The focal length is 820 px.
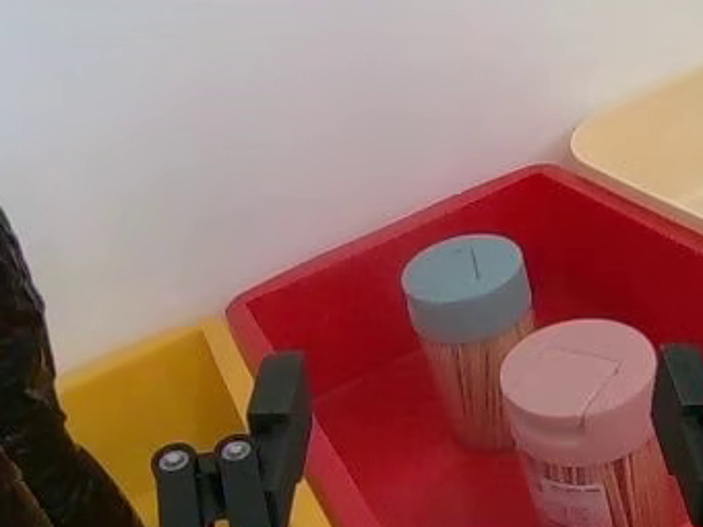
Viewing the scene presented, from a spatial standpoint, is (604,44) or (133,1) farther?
(604,44)

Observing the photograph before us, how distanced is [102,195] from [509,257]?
178 millimetres

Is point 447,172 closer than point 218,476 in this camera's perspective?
No

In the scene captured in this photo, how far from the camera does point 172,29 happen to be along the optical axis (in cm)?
35.3

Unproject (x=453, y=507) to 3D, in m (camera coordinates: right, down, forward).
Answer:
(0.041, 0.097, 0.319)

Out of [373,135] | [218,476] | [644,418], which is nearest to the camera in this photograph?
[218,476]

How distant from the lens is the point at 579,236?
1.247ft

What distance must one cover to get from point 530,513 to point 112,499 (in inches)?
6.16

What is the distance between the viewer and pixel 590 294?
15.21 inches

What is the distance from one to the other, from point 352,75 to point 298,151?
1.70 inches

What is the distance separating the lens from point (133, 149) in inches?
14.37

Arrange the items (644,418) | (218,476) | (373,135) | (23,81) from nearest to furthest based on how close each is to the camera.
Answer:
1. (218,476)
2. (644,418)
3. (23,81)
4. (373,135)

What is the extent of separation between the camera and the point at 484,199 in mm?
401

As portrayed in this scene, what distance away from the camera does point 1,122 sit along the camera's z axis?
1.131 feet

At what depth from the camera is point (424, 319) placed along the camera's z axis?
31.3 centimetres

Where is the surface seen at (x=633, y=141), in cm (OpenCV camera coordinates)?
(15.5, -6.7, 43.2)

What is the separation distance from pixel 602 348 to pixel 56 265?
0.239 meters

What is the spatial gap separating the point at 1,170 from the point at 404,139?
175mm

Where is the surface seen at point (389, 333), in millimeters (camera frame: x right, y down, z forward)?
(20, 35, 406)

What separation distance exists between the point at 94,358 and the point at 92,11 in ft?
0.494

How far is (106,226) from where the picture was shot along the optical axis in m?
0.372

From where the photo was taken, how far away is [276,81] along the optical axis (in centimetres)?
37.3

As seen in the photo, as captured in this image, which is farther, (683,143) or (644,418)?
(683,143)
